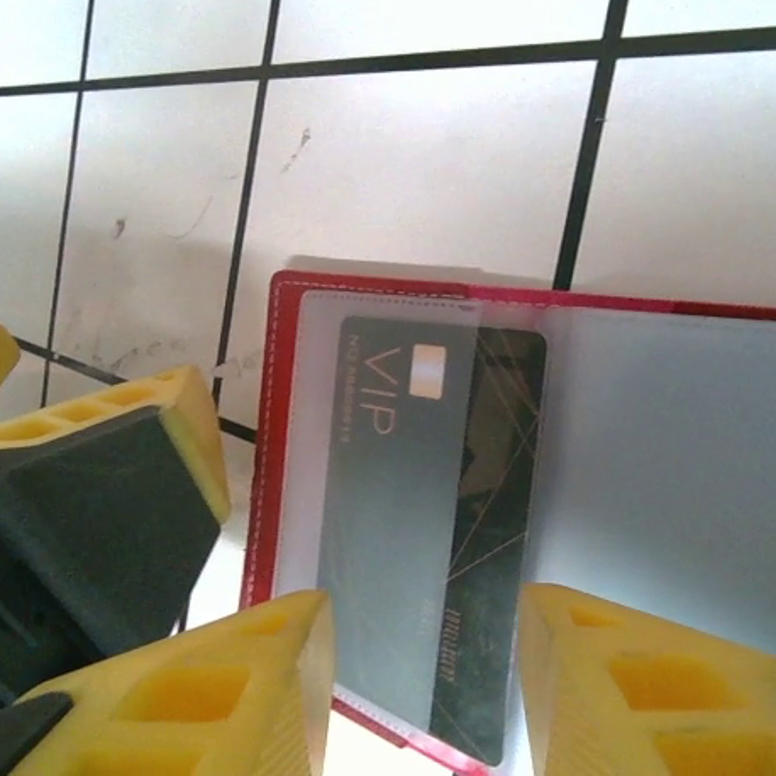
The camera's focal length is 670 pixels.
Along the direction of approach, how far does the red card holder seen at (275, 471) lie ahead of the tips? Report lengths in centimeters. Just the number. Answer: 7.7
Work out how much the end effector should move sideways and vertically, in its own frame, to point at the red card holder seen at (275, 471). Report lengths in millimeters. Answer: left: 37; down: 27
